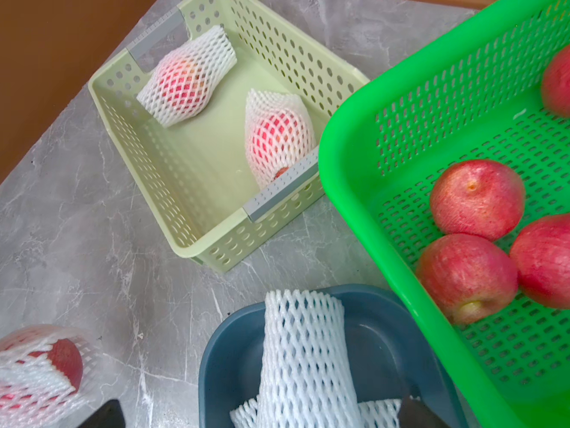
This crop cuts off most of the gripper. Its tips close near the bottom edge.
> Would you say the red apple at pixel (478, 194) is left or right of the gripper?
Right.
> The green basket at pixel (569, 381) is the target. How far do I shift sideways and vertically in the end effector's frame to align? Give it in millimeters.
214 mm to the right, 79 mm down.
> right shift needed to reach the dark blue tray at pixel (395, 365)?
Yes.
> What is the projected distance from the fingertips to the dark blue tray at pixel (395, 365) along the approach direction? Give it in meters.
Roughly 0.112 m.
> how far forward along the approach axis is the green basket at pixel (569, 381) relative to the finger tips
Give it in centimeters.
Roughly 8.2 cm.
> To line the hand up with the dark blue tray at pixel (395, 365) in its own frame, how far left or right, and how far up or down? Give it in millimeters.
108 mm to the right, 97 mm down.
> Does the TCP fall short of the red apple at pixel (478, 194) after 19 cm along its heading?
No.
